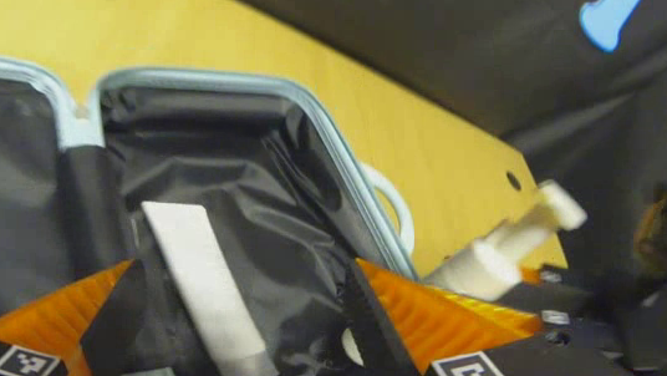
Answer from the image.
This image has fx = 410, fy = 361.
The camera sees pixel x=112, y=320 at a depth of 10.5cm.
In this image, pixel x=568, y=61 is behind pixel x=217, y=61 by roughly 22.4cm.
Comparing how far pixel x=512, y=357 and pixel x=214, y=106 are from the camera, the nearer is pixel x=512, y=357.
